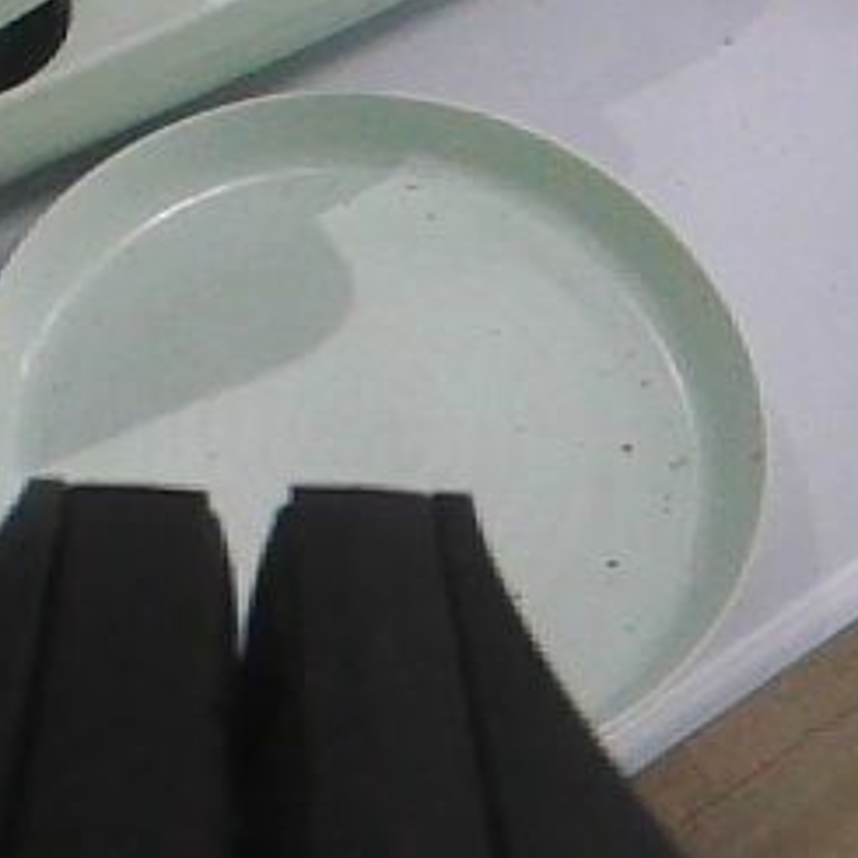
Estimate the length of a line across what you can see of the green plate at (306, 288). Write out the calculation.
Actual size: about 18.4 cm
Opposite edges: (14, 253), (760, 485)
Apparent size = sqrt((760 - 14)^2 + (485 - 253)^2) = 781 px
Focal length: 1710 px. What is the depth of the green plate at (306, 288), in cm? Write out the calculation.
Depth = focal length * actual size / apparent size = 1710 * 18.4 / 781 = 40.3 cm
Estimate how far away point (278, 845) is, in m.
0.082
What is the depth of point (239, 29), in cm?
43.0
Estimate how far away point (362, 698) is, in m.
0.090
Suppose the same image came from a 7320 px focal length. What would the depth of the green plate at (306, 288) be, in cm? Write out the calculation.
Depth = focal length * actual size / apparent size = 7320 * 18.4 / 781 = 172.5 cm
